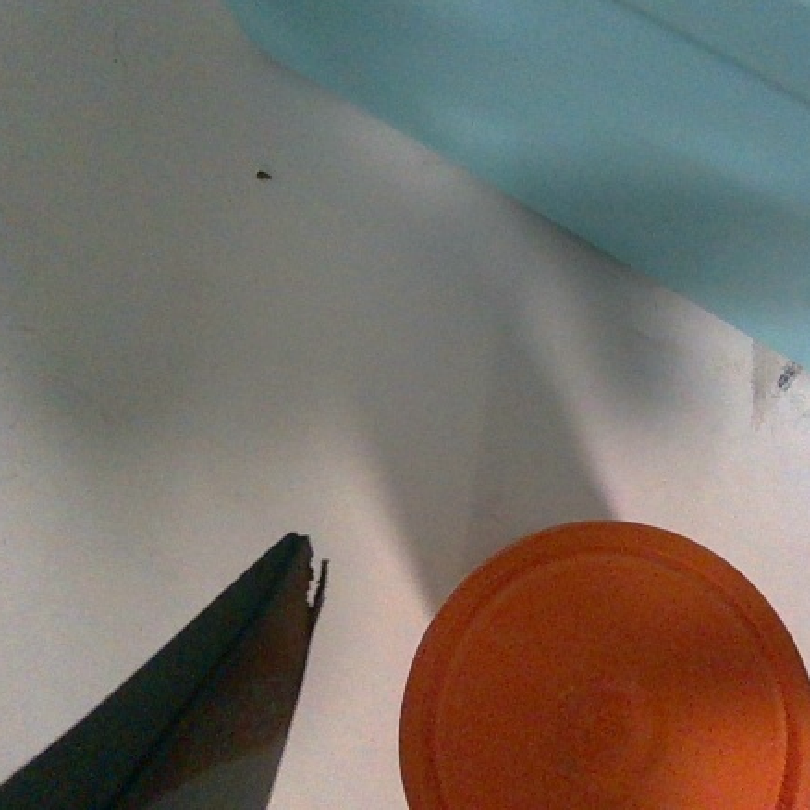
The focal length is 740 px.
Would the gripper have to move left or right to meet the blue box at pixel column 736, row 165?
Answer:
right
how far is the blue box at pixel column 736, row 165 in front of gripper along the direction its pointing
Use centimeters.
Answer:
4
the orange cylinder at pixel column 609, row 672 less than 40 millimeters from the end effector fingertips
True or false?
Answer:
True
